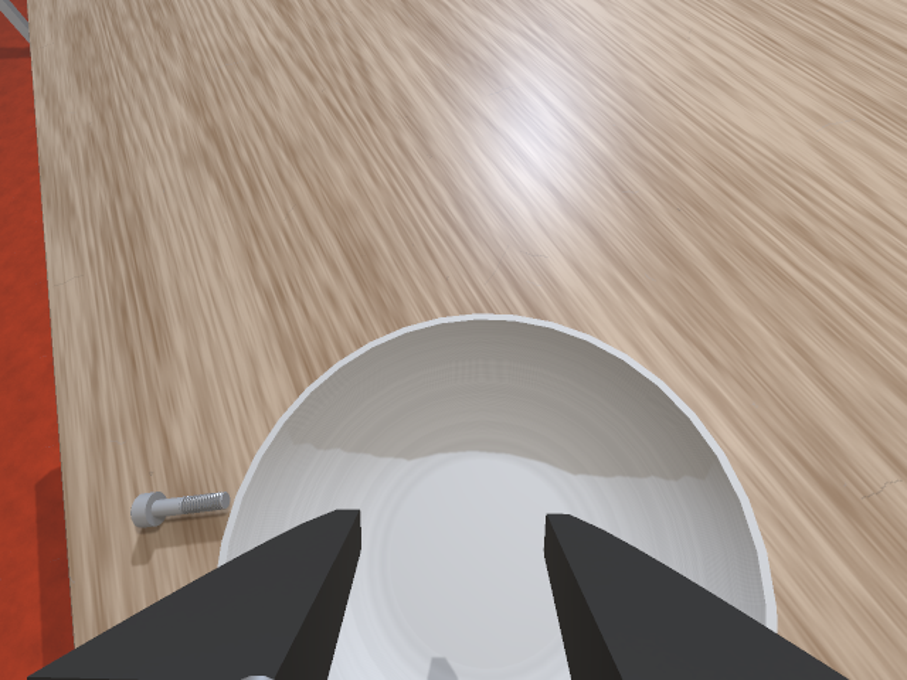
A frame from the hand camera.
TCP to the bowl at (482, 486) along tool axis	11 centimetres
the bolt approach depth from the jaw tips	11 centimetres
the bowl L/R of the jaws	right
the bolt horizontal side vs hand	left
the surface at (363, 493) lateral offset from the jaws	4 centimetres left
